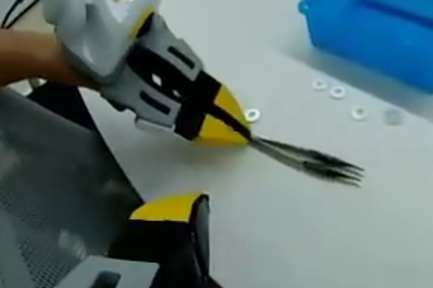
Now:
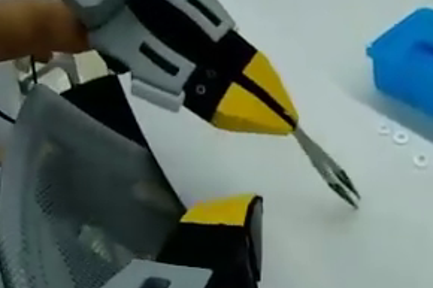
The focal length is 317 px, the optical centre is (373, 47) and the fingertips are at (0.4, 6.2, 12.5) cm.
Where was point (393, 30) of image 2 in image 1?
out of view
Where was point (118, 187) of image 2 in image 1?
[69, 171]
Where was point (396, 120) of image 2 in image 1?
[333, 75]
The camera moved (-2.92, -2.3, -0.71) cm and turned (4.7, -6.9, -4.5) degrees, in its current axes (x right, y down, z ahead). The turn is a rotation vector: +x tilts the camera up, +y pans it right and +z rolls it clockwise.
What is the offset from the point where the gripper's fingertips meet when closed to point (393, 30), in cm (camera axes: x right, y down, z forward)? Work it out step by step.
In image 1: out of view, so can't triangulate
Estimated depth ≈ 37.0 cm
Right of the camera = (x - centre x) × depth / focal length = (393 - 373) × 37.0 / 317 = 2.3 cm
Down from the camera = (y - centre y) × depth / focal length = (30 - 47) × 37.0 / 317 = -2.0 cm
From the fingertips = (right, down, depth) - fingertips = (2.3, -2.0, 37.0) - (0.4, 6.2, 12.5) = (1.9, -8.2, 24.5) cm
Between the fingers? no
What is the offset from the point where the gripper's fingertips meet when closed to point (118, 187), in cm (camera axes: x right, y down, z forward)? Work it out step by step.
In image 1: (69, 171)
Lens distortion: too large to triangulate
Estimated depth ≈ 20.3 cm
Right of the camera ≈ -24.0 cm
Down from the camera ≈ 13.1 cm
From the fingertips = (right, down, depth) - fingertips = (-24.0, 13.1, 20.3) - (0.4, 6.2, 12.5) = (-24.4, 6.9, 7.8) cm
Between the fingers? no
